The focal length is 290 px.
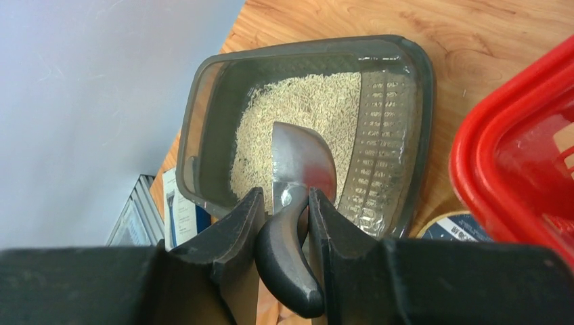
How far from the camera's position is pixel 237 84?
50.1cm

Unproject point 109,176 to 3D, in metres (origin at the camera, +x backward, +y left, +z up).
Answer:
(-0.716, 0.433, -0.038)

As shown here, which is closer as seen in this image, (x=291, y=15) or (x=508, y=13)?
(x=508, y=13)

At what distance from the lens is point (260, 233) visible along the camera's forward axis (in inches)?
4.31

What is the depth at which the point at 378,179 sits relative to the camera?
11.16 inches

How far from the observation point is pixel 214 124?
19.60 inches

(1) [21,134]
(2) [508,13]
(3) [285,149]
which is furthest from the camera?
(1) [21,134]

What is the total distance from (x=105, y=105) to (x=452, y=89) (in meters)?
0.636

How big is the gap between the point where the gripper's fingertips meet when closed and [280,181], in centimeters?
1.6

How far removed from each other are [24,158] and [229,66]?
0.481m

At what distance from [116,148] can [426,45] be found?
66.9 cm

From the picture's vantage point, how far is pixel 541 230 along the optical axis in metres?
0.083

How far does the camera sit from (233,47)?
59.3 cm

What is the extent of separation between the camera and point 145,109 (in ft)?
2.180

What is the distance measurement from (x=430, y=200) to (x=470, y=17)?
8.19 inches

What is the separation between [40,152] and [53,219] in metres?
0.201

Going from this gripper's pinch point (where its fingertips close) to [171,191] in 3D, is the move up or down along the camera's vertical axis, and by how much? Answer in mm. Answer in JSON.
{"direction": "down", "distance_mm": 44}

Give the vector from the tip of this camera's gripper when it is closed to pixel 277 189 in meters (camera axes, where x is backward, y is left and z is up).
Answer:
(-0.011, -0.003, 0.002)

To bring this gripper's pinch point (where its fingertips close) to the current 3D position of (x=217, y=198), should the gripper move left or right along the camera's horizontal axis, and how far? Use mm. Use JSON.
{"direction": "left", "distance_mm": 105}

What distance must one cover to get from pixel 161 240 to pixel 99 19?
438 mm

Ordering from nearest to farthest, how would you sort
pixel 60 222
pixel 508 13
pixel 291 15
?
pixel 508 13, pixel 291 15, pixel 60 222

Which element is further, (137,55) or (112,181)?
(112,181)

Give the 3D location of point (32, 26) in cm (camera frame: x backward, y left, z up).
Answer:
(-47.3, 41.3, 22.1)

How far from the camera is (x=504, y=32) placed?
0.298 metres

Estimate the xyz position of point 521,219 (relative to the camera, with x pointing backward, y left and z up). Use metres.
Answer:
(-0.084, -0.070, -0.017)

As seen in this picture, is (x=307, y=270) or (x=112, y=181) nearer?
(x=307, y=270)

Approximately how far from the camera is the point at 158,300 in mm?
37
